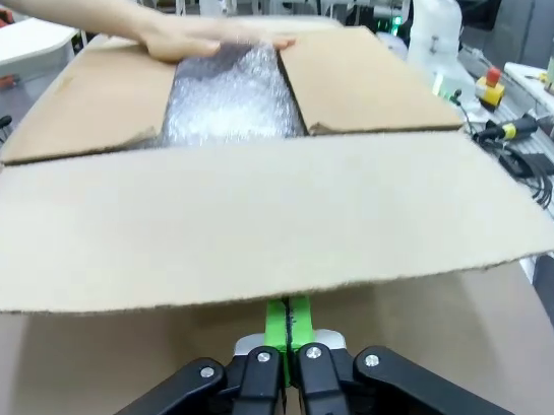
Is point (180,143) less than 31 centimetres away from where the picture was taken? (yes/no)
yes

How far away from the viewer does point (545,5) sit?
225.2 centimetres

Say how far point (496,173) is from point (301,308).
15.8 centimetres

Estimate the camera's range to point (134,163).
20.3 centimetres

